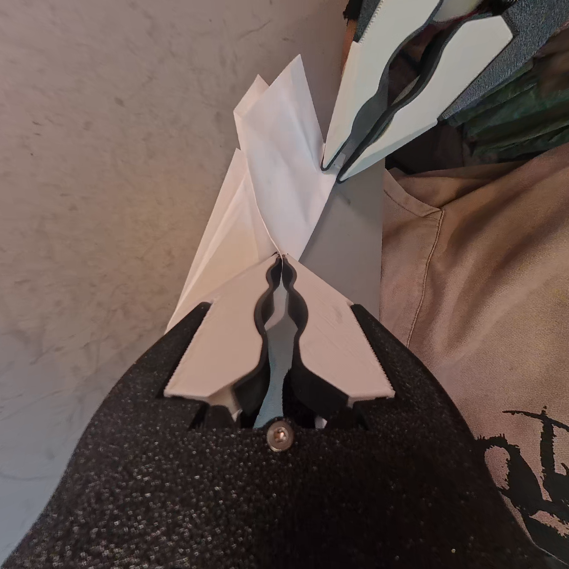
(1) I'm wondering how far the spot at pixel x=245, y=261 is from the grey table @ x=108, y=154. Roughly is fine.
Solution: 8cm
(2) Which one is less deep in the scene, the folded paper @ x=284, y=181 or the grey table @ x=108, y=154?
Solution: the grey table
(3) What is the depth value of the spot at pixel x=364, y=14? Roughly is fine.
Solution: 12cm
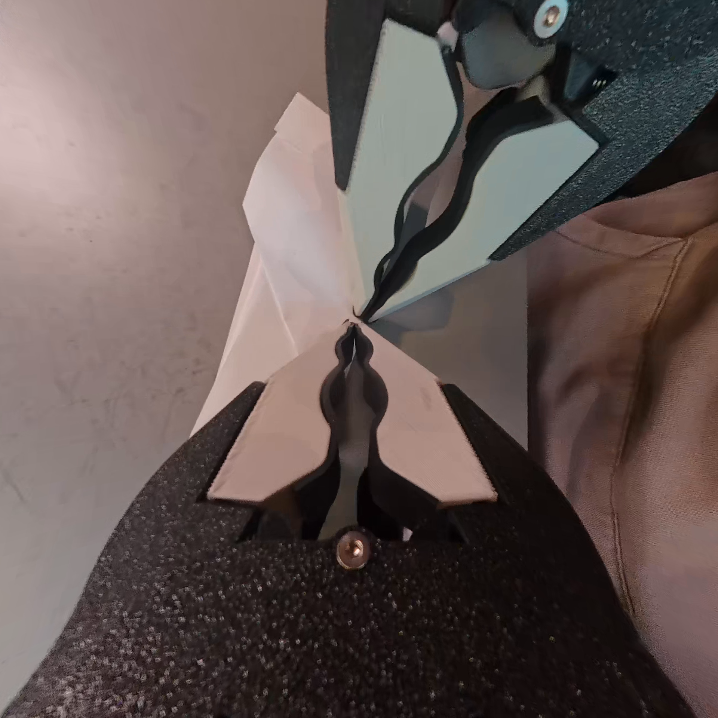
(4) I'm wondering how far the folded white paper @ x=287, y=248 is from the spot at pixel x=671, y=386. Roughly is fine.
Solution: 21cm
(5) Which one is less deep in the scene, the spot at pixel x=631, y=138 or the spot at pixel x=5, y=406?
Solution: the spot at pixel x=631, y=138
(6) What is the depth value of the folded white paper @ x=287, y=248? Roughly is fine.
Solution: 16cm
